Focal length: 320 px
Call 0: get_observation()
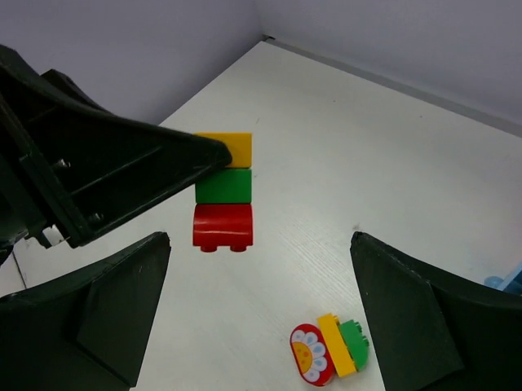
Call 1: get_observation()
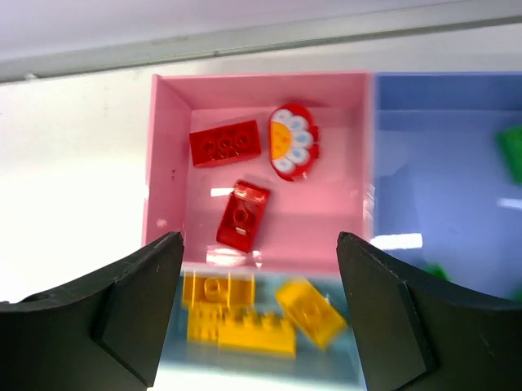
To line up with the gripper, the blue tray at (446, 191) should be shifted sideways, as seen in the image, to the left.
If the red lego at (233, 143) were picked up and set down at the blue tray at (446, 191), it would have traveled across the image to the right.
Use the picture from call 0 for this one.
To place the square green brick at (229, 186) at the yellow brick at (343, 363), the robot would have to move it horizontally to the right in the image.
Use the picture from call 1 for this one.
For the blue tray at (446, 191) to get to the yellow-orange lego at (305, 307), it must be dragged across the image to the left.
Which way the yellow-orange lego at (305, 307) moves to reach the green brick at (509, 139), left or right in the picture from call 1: right.
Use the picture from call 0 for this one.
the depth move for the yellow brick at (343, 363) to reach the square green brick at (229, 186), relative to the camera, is closer
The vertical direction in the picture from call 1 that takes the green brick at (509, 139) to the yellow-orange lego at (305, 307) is down.
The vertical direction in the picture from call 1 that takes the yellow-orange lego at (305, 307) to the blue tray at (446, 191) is up.
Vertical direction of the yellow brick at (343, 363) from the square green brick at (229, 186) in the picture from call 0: down
